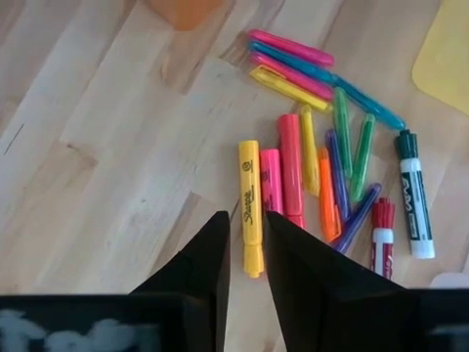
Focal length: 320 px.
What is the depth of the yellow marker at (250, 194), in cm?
28.4
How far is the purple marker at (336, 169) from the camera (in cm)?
30.3
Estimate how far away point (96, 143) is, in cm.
29.1
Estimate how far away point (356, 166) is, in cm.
30.3
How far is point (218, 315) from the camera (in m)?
0.065
